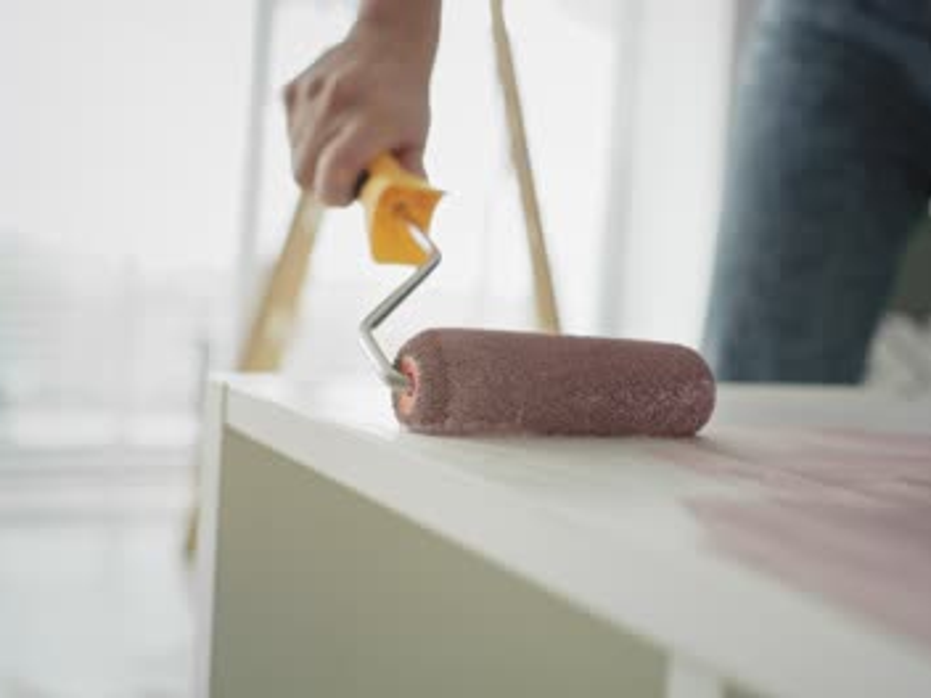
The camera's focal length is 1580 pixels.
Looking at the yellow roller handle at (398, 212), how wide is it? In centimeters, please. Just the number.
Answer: 3
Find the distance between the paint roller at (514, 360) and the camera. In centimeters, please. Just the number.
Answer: 54
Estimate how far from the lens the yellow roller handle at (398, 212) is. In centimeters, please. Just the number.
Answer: 62
